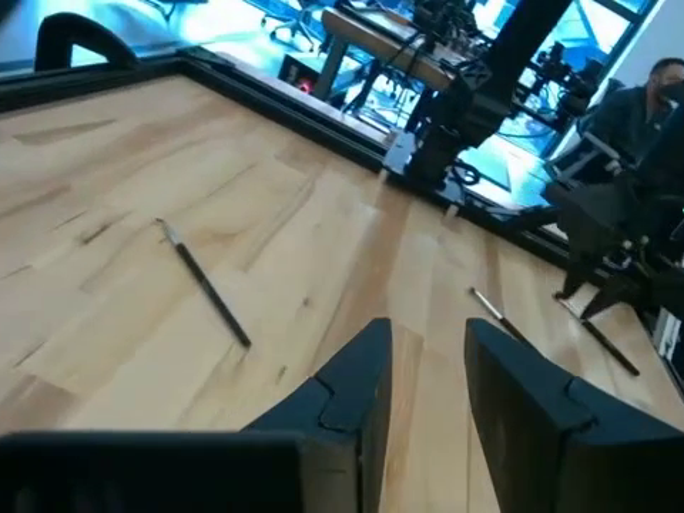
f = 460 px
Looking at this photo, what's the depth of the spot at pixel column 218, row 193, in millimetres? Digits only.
447
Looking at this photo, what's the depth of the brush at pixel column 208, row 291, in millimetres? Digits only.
340
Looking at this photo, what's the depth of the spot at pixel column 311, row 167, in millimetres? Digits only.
578
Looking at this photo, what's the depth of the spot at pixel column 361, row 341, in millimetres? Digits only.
91
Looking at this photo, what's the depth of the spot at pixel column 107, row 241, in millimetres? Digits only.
342
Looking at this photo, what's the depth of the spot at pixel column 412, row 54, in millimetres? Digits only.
1723
